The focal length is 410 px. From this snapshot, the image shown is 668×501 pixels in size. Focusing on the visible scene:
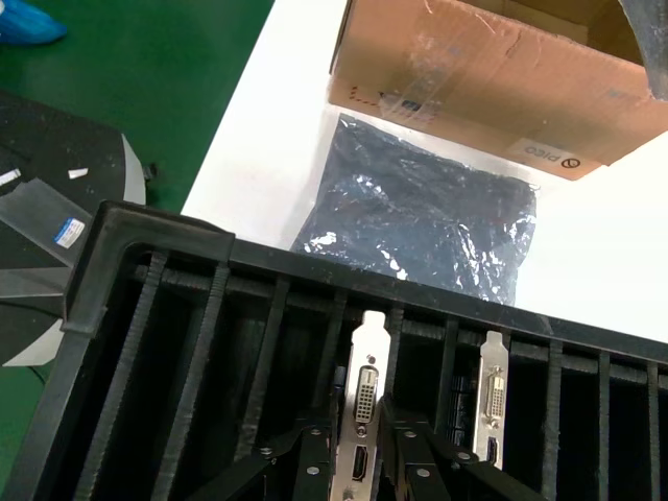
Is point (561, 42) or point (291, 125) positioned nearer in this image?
point (561, 42)

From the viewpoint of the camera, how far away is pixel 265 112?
1.416ft

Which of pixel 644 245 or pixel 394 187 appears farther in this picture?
pixel 644 245

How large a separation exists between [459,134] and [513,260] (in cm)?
14.8

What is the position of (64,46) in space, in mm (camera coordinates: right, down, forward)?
(-742, -564, 1103)

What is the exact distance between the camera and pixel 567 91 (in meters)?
0.352

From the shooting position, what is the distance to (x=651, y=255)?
47.5cm

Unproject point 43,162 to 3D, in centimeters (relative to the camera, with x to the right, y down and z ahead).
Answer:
(-56.6, -17.5, 78.1)

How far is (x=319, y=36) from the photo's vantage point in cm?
46.7

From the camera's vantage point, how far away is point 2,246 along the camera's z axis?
732mm

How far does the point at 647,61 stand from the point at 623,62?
0.110m

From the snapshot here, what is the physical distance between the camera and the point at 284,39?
1.501 ft

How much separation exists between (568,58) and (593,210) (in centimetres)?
21.9

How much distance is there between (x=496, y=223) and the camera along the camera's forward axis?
0.435 m

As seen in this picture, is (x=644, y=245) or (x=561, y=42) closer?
(x=561, y=42)

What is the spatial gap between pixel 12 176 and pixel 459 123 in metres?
0.816

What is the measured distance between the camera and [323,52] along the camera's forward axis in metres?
0.462
